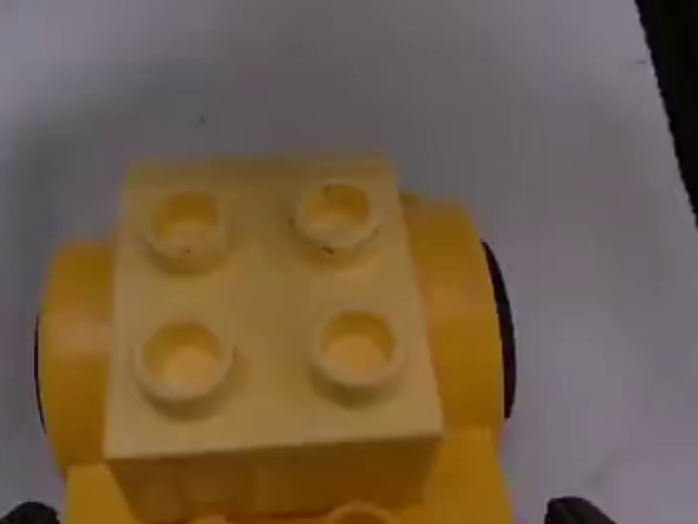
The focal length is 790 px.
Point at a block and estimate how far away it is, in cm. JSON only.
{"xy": [273, 391], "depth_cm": 7.9}
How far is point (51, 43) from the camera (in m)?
0.19
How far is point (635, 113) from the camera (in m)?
0.16
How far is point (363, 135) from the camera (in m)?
0.16
